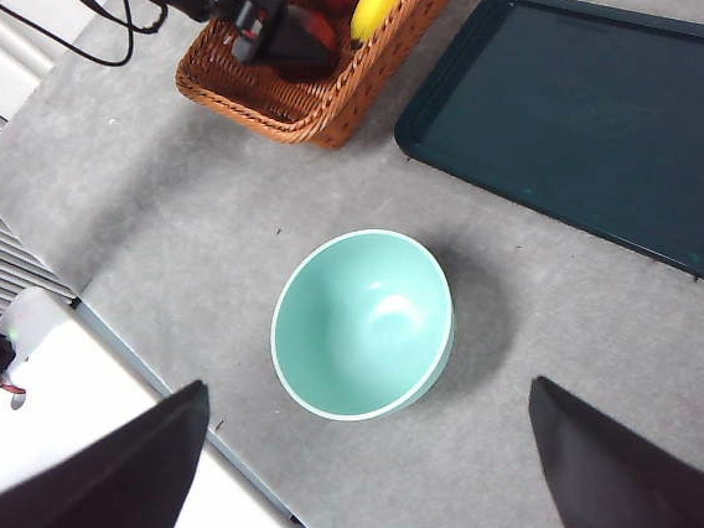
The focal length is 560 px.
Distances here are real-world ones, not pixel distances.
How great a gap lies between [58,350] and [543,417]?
50.7 centimetres

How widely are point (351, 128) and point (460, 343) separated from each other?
0.205 meters

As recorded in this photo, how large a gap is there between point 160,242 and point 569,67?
37.3cm

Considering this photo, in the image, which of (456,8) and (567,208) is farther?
(456,8)

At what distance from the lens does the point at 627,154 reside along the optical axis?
0.356m

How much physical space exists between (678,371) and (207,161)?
0.421m

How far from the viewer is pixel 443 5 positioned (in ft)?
1.555

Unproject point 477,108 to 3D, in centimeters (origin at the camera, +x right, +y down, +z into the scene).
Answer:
(9.5, -11.8, 42.2)

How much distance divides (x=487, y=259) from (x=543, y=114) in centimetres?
11.5

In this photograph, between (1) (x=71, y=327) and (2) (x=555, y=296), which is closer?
(2) (x=555, y=296)

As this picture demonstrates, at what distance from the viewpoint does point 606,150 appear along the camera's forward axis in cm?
36.3

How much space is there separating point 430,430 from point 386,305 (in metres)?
0.086

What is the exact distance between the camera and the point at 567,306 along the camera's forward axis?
0.339 metres

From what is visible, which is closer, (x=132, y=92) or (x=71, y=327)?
(x=71, y=327)

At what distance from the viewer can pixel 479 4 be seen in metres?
0.457

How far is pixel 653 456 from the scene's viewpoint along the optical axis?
8.5 centimetres

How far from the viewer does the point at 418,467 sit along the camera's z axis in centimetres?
34.1

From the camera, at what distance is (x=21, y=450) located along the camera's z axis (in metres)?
0.489

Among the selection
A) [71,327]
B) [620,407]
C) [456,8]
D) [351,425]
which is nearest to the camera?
[620,407]

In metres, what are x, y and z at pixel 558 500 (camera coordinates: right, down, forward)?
(0.040, 0.046, 0.108)

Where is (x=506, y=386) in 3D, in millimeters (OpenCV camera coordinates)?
(94, 74, 337)

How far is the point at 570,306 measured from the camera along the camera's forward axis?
13.32 inches

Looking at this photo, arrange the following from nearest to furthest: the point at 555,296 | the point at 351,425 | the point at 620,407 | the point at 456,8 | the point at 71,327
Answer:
the point at 620,407
the point at 555,296
the point at 351,425
the point at 456,8
the point at 71,327
